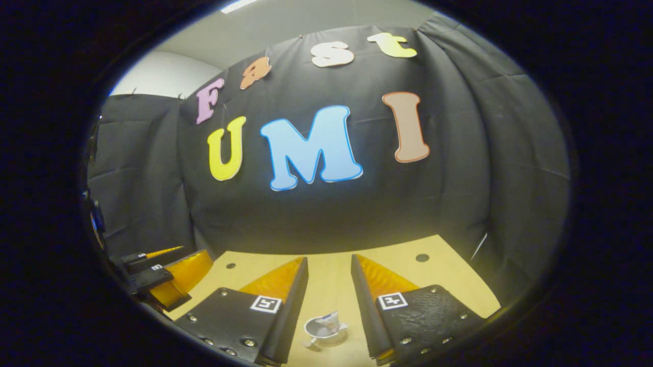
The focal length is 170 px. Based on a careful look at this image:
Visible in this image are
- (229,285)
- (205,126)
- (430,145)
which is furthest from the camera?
(205,126)

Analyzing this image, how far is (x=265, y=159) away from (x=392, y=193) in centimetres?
50.7

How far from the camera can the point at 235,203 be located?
70.9 cm

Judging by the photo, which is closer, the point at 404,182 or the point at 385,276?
the point at 385,276

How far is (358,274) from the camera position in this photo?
11.6 cm

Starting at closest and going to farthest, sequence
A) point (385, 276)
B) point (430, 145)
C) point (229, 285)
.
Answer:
1. point (385, 276)
2. point (430, 145)
3. point (229, 285)

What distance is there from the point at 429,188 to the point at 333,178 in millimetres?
372

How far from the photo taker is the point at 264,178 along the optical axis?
25.30 inches

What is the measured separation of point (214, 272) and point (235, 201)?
0.478 meters

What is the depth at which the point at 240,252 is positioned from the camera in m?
0.863

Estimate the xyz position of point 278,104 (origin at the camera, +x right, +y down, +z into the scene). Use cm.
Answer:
(-17.3, -43.6, 56.2)

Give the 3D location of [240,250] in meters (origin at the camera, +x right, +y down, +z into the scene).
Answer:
(-0.468, 0.333, 0.846)

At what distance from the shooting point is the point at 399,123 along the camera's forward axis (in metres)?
0.486

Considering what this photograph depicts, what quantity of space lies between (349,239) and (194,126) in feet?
3.820

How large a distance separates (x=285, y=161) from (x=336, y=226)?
0.345 meters

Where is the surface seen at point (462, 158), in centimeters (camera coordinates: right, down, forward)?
(54.6, -17.9, 46.5)

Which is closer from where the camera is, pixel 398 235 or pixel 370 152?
pixel 370 152

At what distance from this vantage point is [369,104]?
1.601 feet

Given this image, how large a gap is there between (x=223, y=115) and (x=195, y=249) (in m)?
0.966

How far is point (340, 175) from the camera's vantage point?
566mm

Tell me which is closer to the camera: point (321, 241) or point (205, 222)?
point (321, 241)

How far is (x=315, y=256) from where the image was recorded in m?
0.723

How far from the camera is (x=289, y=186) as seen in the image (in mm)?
618
